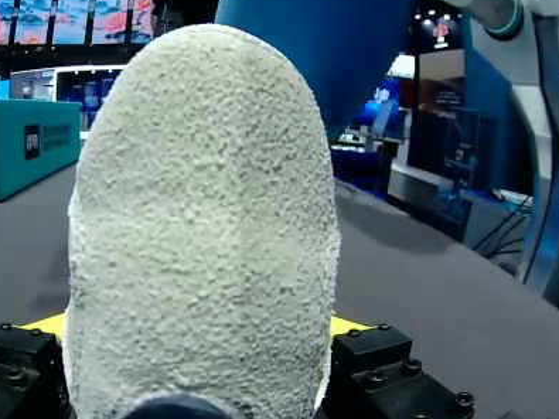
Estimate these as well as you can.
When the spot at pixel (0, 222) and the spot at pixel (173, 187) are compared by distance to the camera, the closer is the spot at pixel (173, 187).
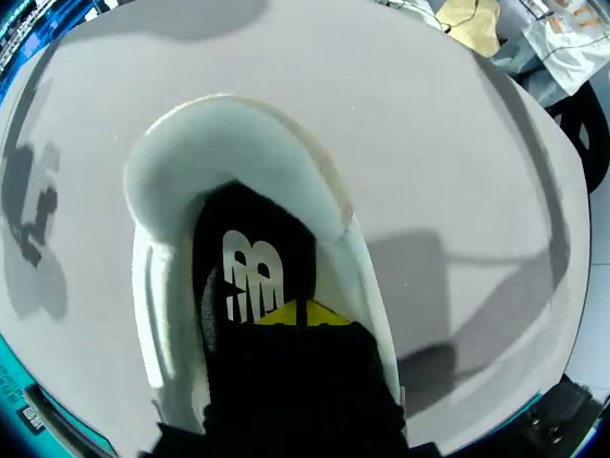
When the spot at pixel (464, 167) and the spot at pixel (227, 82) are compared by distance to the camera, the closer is the spot at pixel (227, 82).
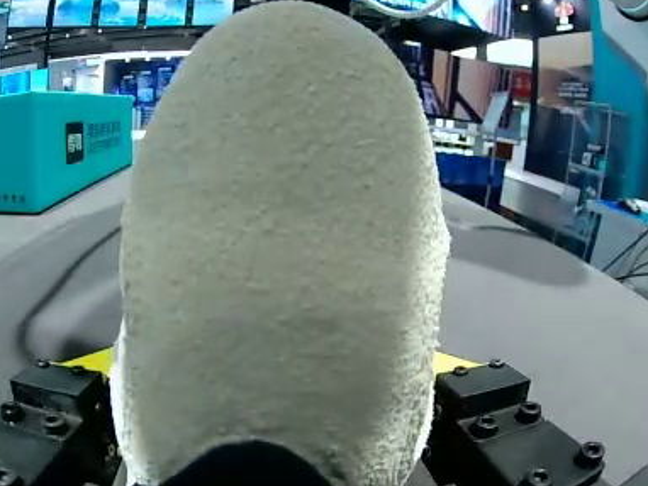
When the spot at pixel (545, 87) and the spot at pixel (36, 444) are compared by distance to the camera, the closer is the spot at pixel (36, 444).
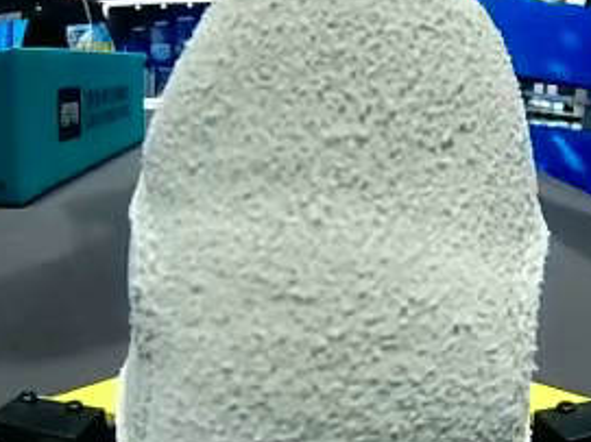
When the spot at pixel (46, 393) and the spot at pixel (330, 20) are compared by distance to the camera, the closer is the spot at pixel (330, 20).
